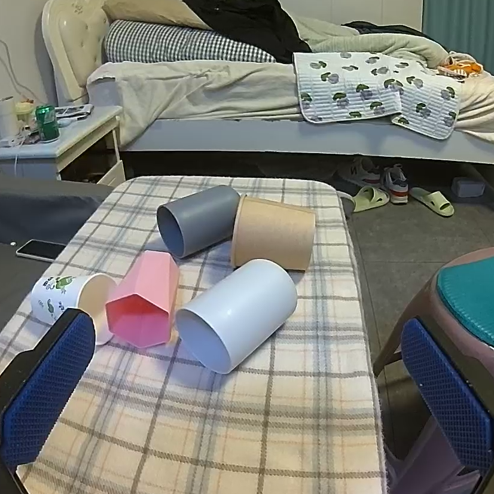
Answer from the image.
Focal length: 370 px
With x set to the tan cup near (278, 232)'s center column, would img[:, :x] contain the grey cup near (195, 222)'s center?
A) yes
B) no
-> A) yes
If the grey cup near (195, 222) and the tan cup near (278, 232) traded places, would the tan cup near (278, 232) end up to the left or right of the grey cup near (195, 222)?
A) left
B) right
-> A) left
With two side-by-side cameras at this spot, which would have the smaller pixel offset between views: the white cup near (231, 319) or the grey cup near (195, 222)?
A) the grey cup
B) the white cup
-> A) the grey cup
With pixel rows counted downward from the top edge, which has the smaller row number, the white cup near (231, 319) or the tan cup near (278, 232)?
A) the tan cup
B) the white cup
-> A) the tan cup
